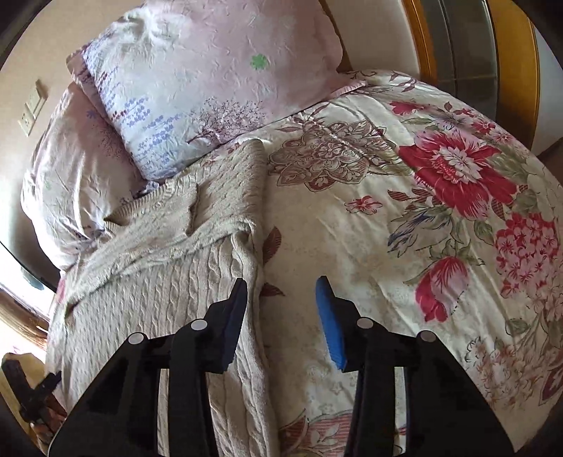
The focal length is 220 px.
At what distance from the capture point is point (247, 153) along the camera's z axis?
249 millimetres

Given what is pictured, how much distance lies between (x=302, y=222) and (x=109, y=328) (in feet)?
0.903

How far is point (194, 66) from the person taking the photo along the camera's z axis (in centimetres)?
22.3

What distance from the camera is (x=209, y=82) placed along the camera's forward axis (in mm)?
245

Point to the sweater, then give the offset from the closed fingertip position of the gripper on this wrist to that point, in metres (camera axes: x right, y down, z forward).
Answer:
(158,281), offset (-0.133, 0.021, 0.074)

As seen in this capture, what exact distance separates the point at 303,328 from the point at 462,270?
110 millimetres

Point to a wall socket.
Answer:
(32,109)

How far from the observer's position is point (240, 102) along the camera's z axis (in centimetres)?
28.1

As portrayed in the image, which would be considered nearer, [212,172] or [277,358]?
[277,358]

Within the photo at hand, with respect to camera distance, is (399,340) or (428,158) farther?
(428,158)

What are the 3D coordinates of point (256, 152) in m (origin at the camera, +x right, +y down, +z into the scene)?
(-0.029, -0.090, 0.244)

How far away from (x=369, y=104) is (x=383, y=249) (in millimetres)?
236

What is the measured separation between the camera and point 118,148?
32.5cm

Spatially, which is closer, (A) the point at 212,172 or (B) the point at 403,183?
(B) the point at 403,183

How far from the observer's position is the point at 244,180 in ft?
0.713

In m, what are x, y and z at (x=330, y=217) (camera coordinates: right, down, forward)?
(0.039, -0.008, 0.169)

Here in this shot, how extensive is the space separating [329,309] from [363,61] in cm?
49.9

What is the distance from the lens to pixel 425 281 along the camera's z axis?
0.353 feet

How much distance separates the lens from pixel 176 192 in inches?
12.72
